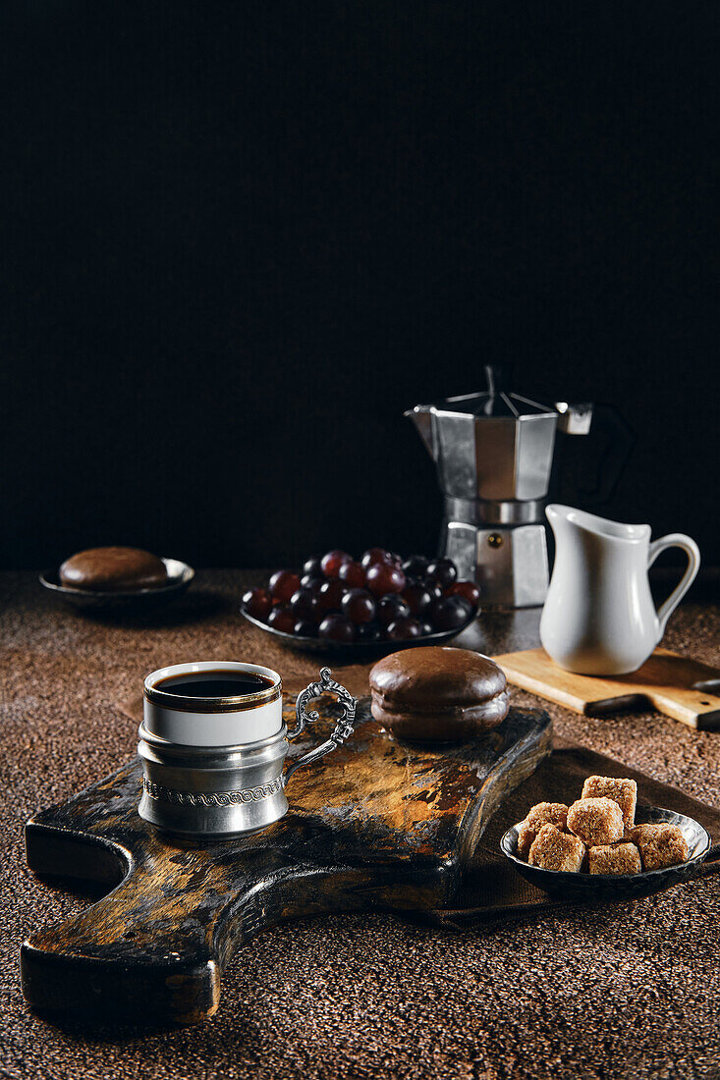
The espresso cup @ (224, 746) closer than 100 centimetres to the lens? Format: JSON -> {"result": true}
Please report the distance between the lens and the bunch of grapes. [centimetres] Format: JSON -> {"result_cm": 98.7}
What distance separates the chocolate covered macaron @ (438, 693) from the camera (centimetres)? Format: JSON -> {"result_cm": 75.9}
How far off is the stovetop espresso maker from whoever took this picture (centimetres)? Format: JSON -> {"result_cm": 110.6}
